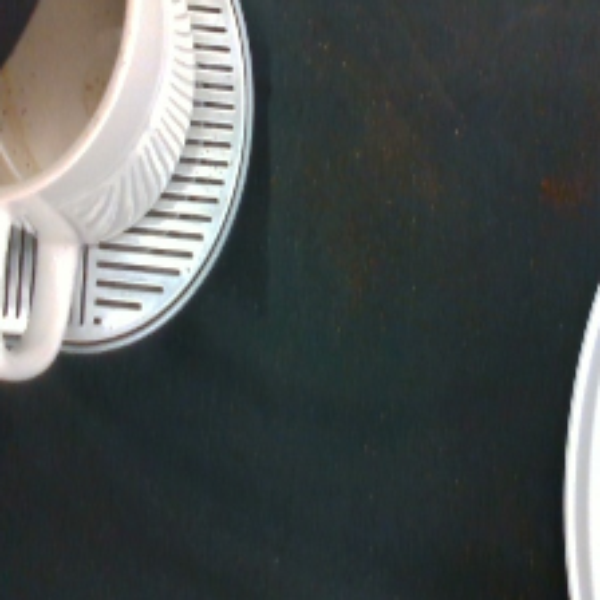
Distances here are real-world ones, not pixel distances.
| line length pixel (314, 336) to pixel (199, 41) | 10.6 centimeters |
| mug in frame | true |
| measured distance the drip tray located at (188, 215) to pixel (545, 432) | 18.3 centimeters |
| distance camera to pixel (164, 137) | 27.7 centimeters |
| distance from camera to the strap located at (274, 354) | strap not visible |
